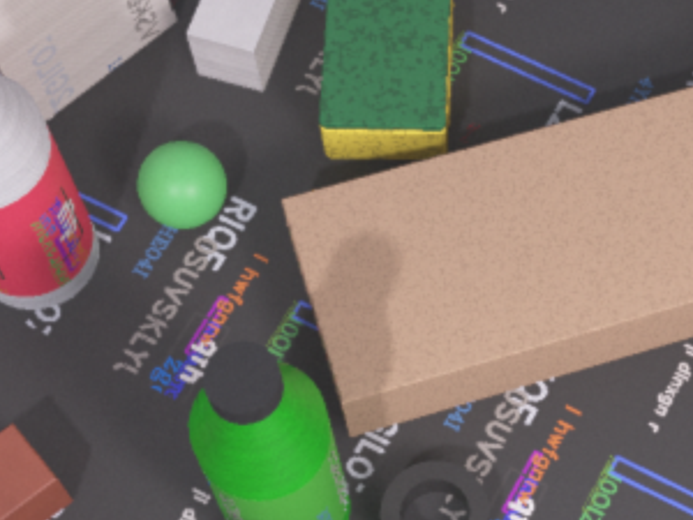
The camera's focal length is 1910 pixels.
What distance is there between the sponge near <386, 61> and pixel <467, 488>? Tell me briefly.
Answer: About 221 millimeters.
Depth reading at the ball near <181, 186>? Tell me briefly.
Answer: Estimated at 934 millimeters.
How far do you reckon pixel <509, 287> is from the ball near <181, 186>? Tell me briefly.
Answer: Roughly 167 millimeters.
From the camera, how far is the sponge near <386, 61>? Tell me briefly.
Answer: Estimated at 958 millimeters.
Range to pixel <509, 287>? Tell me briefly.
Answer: Its depth is about 890 millimeters.
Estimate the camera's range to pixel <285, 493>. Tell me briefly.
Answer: Somewhere near 796 millimeters.
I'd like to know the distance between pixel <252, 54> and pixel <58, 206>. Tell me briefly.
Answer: My estimate is 135 millimeters.
